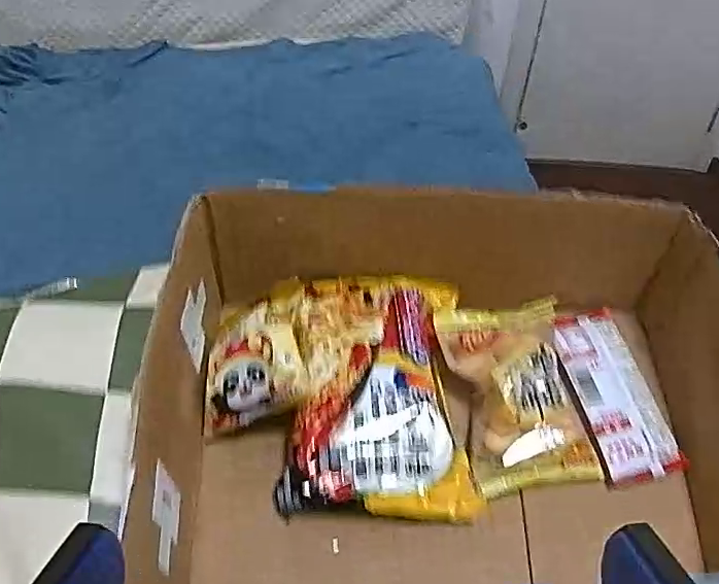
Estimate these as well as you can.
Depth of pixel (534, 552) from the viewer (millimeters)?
316 mm

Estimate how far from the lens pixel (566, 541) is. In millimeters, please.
321 mm

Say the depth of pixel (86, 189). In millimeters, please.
1028 mm

